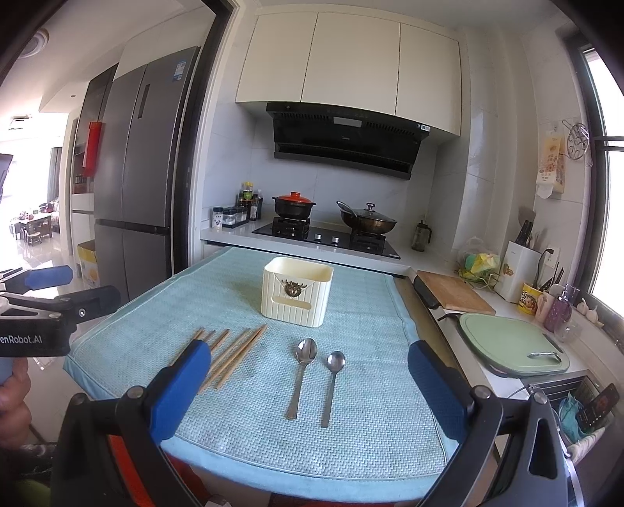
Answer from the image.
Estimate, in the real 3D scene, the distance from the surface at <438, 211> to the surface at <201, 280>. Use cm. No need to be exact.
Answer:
130
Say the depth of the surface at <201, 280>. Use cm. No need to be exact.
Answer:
73
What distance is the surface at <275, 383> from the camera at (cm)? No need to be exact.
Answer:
39
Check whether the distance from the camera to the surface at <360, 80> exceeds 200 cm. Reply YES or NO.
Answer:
NO
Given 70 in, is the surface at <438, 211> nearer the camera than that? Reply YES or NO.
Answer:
YES
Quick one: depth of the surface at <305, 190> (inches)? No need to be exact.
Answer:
61
